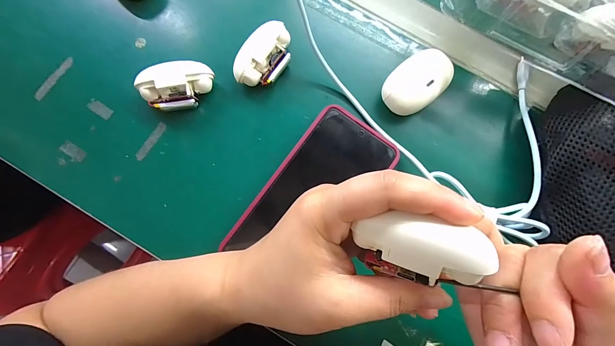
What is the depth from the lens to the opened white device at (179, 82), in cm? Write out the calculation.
Edge pixels: (133, 85), (214, 75)
True span across the line of sight ≈ 7.4 cm
Apparent span = √((214 − 133)² + (85 − 75)²) = 82 px
Focal length ≈ 280 px
Distance = focal length × true span ÷ apparent span = 280 × 7.4 ÷ 82 = 25.3 cm
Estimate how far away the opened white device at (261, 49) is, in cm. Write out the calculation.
Edge pixels: (283, 23), (237, 82)
True span across the line of sight ≈ 6.9 cm
Apparent span = √((283 − 237)² + (82 − 23)²) = 75 px
Distance = focal length × true span ÷ apparent span = 280 × 6.9 ÷ 75 = 25.8 cm
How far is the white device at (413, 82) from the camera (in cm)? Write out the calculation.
Edge pixels: (387, 108), (448, 57)
True span across the line of sight ≈ 7.3 cm
Apparent span = √((448 − 387)² + (108 − 57)²) = 80 px
Distance = focal length × true span ÷ apparent span = 280 × 7.3 ÷ 80 = 25.6 cm
